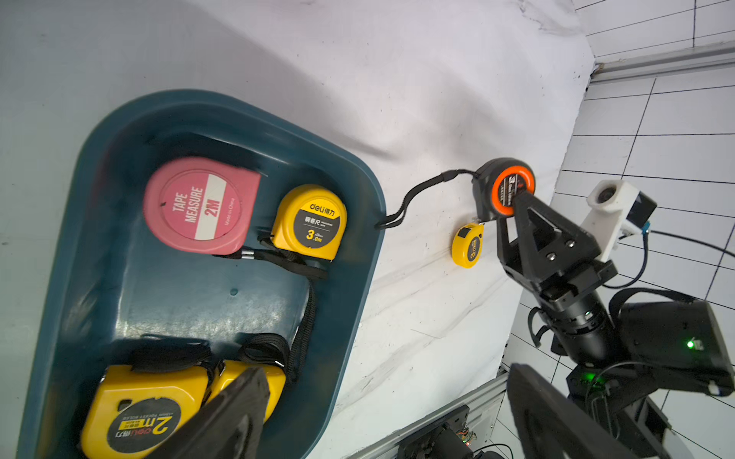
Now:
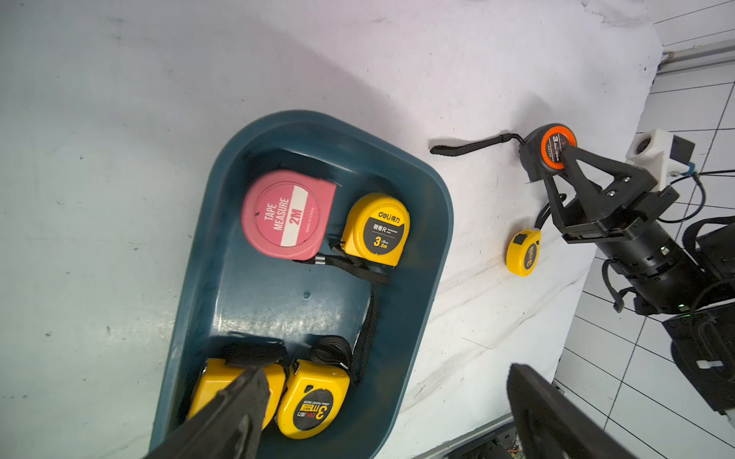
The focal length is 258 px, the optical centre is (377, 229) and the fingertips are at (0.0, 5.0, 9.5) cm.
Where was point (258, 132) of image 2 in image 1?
[142, 111]
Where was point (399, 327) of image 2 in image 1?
[336, 323]
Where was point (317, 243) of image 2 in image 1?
[240, 236]
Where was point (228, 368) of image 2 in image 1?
[135, 375]
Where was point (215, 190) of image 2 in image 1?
[88, 176]
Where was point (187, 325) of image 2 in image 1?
[59, 329]
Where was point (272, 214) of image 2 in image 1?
[182, 204]
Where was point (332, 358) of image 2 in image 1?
[266, 356]
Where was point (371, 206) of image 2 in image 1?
[302, 198]
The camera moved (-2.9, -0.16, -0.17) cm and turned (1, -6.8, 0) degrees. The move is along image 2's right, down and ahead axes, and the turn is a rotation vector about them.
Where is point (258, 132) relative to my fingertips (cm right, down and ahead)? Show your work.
In image 1: (142, 111)
Lens distortion: small
Corrected for the turn = (142, 111) rotated by (-1, 6.8, 0) degrees = (194, 127)
Parallax in x = 194 - 258 = -64 px
Pixels from centre = 194 - 377 = -183 px
Depth = (focal length * move right - pixels from centre * move ahead) / parallax = (258 * (-2.9) - (-183) * (-0.17)) / (-64) = (-748.2 - 31.11) / (-64) = -779.31 / (-64) = 12.2 cm
Right of the camera ~ -5.7 cm
Down from the camera ~ -4.4 cm
From the fingertips = (right, down, depth) - fingertips = (-5.7, -4.4, 12.2) - (0.0, 5.0, 9.5) = (-5.7, -9.4, 2.7) cm
Is that point where the fingertips would close? no
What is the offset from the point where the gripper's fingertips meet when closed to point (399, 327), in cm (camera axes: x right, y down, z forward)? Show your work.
In image 1: (336, 323)
Lens distortion: small
Corrected for the turn = (336, 323) rotated by (-1, 6.8, 0) degrees = (367, 327)
Parallax in x = 367 - 399 = -32 px
Pixels from centre = 367 - 377 = -10 px
Depth = (focal length * move right - pixels from centre * move ahead) / parallax = (258 * (-2.9) - (-10) * (-0.17)) / (-32) = (-748.2 - 1.7) / (-32) = -749.9 / (-32) = 23.4 cm
Right of the camera ~ 2.0 cm
Down from the camera ~ 8.3 cm
From the fingertips = (right, down, depth) - fingertips = (2.0, 8.3, 23.4) - (0.0, 5.0, 9.5) = (2.0, 3.3, 13.9) cm
Is that point where the fingertips would close? no
